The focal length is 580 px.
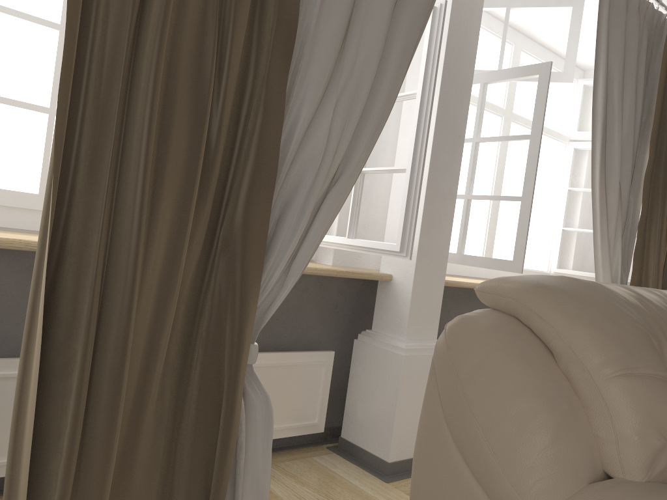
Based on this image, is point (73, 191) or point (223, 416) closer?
point (73, 191)

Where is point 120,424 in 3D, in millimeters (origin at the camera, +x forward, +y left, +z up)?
(1156, 426, -349)

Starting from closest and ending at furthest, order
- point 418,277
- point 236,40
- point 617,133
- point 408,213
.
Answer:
1. point 236,40
2. point 408,213
3. point 418,277
4. point 617,133

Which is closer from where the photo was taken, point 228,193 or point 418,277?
point 228,193

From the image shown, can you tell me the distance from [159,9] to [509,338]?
99 cm

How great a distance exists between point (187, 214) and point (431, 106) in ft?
3.57

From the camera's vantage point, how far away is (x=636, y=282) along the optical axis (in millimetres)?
2729

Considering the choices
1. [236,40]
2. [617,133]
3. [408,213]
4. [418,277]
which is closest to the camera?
[236,40]

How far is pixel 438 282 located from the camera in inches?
97.0

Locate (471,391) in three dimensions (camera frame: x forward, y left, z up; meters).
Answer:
(1.21, -0.29, -0.30)

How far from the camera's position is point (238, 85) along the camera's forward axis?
1384 mm

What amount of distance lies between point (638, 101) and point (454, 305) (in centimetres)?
133

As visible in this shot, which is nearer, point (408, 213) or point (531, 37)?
point (408, 213)

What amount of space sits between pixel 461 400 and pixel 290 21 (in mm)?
945

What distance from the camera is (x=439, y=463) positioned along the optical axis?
4.10 feet

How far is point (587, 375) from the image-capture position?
3.76ft

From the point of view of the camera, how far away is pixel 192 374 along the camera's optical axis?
1408 millimetres

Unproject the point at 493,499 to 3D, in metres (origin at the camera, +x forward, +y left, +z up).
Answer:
(1.13, -0.31, -0.49)

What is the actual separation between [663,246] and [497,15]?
156 cm

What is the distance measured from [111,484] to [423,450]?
2.18 feet

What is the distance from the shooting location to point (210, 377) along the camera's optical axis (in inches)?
53.6

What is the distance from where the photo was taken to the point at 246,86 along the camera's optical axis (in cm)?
140

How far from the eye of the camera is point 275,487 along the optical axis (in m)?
2.08
